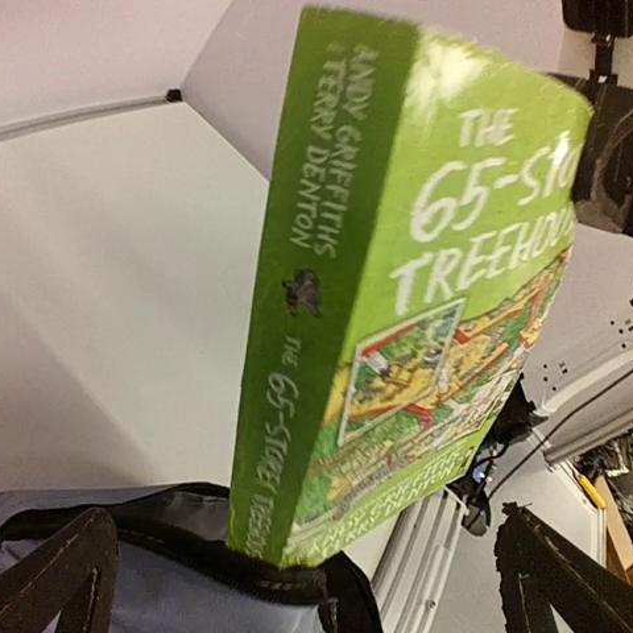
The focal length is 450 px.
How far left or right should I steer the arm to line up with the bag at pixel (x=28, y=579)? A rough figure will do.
0.05 m left.
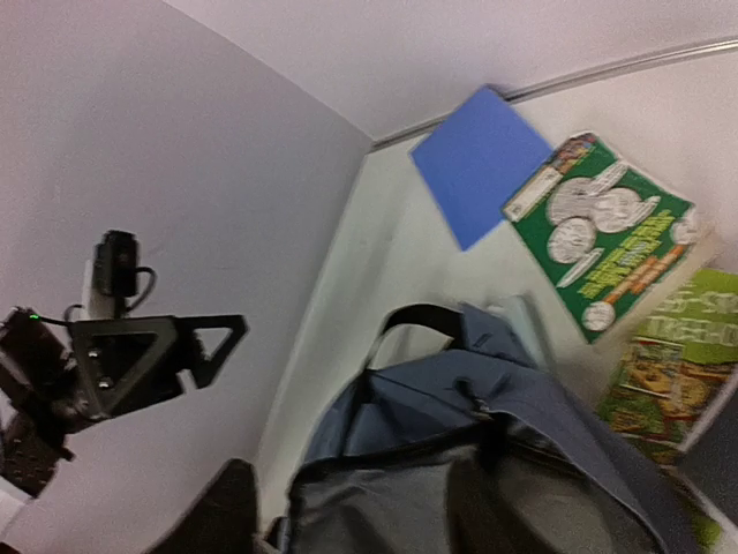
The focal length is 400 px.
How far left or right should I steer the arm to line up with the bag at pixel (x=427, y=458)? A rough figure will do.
0.04 m right.
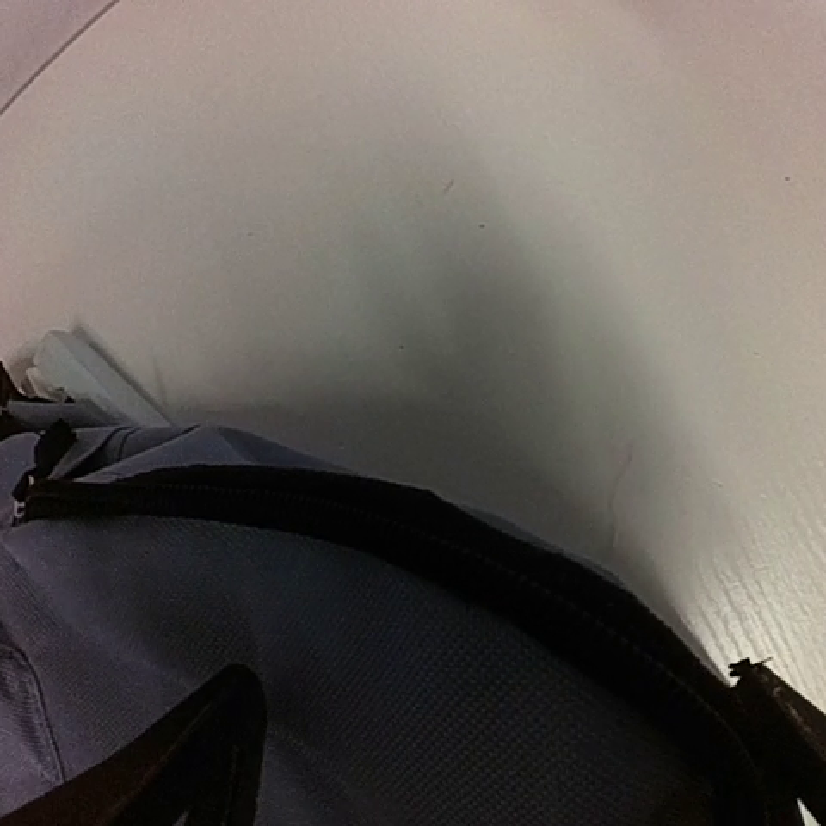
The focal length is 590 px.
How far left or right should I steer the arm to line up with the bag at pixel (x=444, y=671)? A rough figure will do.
0.01 m left.
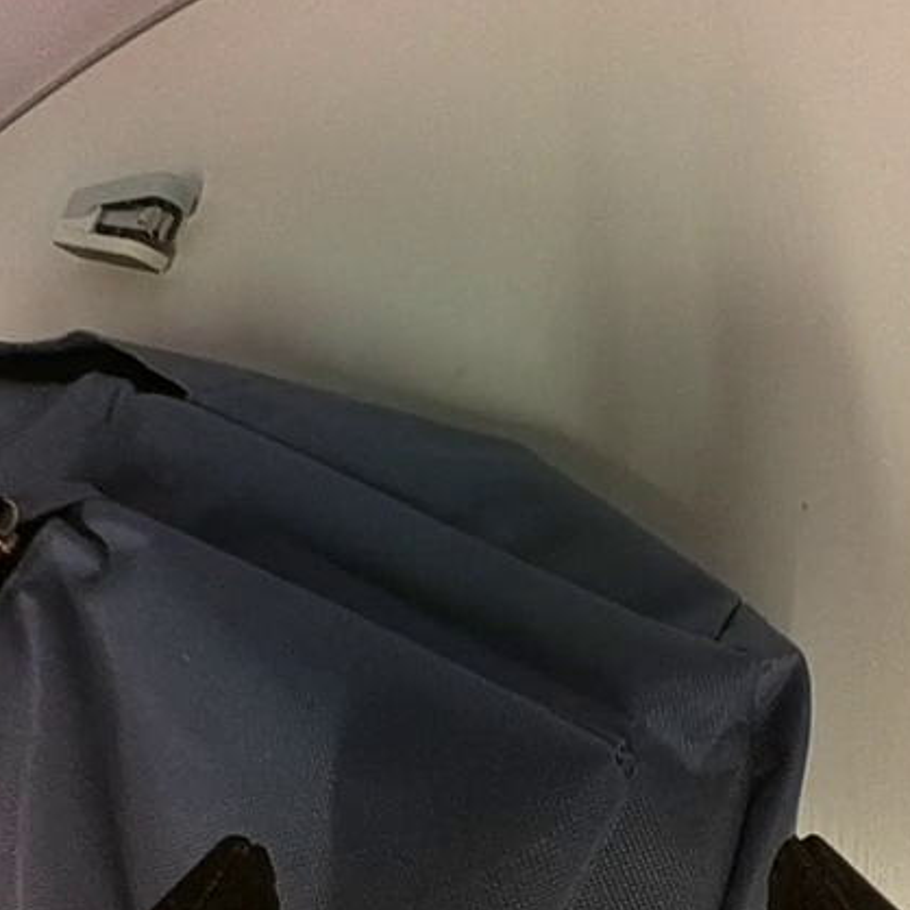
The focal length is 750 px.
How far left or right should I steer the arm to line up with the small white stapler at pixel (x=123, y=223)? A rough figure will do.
0.23 m left.
